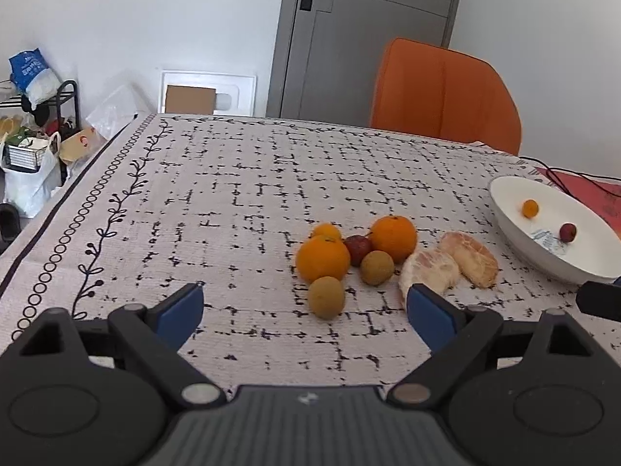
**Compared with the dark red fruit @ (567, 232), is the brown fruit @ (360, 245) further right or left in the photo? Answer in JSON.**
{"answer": "left"}

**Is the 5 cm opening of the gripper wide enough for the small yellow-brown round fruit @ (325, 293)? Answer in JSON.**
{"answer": true}

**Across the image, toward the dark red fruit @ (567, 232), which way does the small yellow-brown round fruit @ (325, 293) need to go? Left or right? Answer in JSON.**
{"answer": "right"}

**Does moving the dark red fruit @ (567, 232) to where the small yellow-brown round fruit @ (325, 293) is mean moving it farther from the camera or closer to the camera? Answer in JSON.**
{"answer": "closer"}

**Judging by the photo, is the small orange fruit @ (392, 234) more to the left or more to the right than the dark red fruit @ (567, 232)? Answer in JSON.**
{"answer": "left"}

